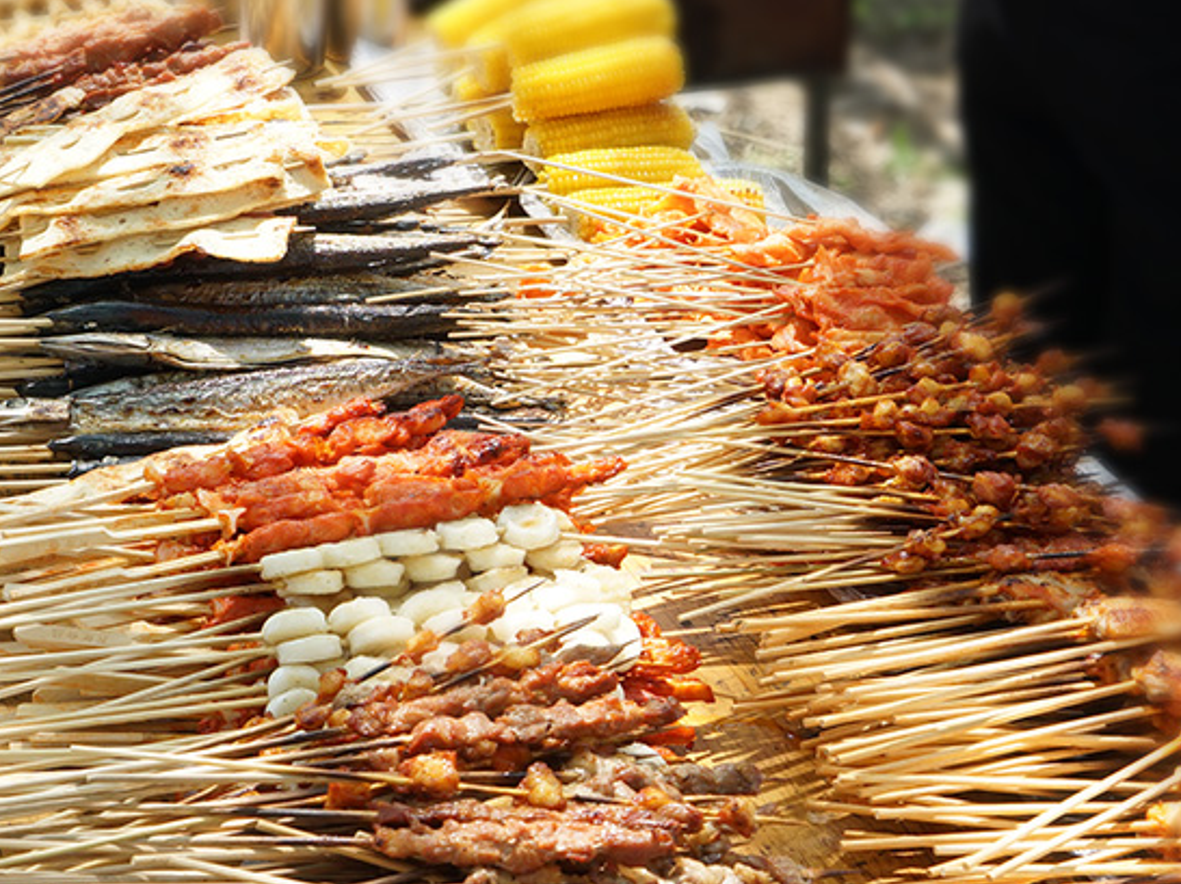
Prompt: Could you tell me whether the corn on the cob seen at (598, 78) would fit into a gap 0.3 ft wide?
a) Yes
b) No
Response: a)

